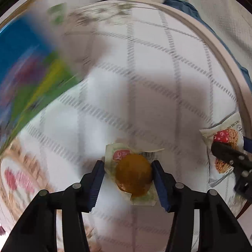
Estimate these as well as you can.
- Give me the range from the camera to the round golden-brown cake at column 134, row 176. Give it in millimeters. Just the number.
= 100
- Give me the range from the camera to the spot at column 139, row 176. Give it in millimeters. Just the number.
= 100
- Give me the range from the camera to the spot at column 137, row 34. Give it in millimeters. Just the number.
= 124
